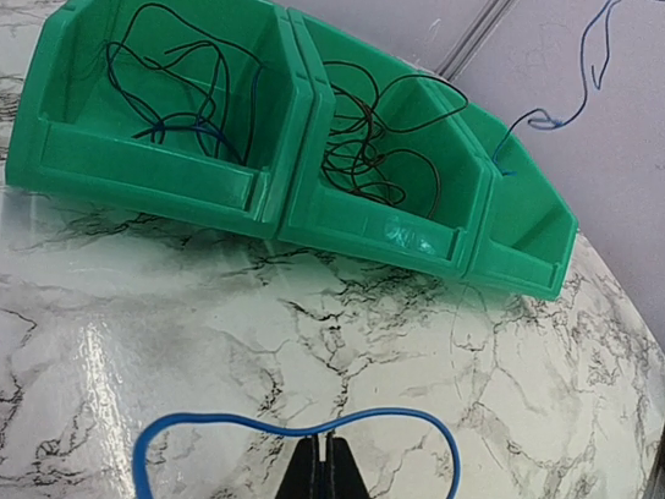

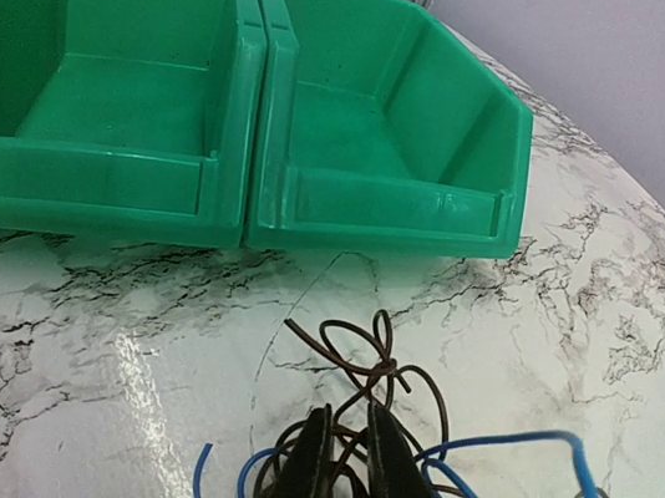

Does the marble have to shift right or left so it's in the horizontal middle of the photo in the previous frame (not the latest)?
right

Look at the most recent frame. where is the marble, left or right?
left

